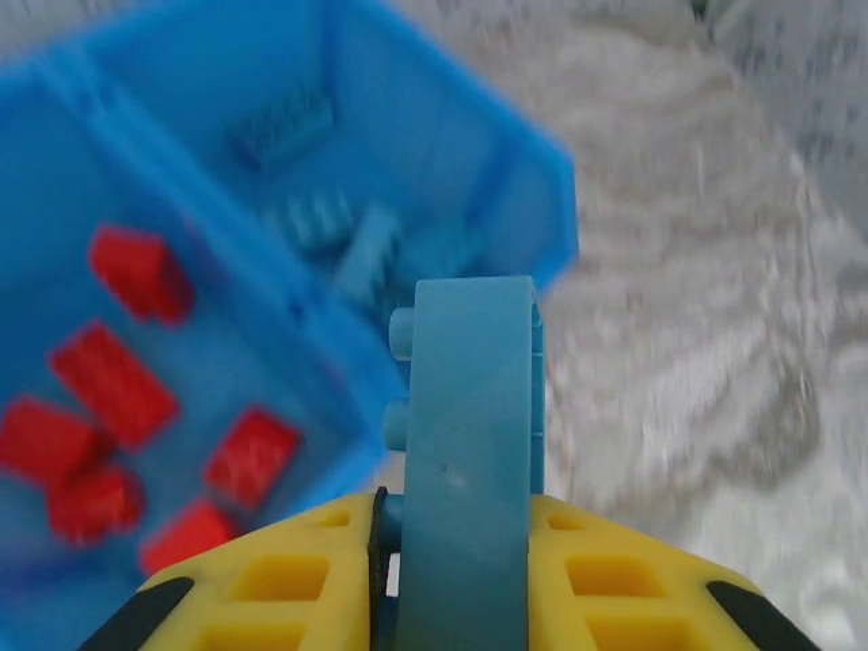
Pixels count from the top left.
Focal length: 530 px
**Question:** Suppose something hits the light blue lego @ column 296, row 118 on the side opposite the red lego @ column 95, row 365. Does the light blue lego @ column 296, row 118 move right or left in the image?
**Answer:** Left

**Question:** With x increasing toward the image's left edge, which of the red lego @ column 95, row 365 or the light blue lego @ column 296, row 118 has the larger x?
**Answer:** The red lego

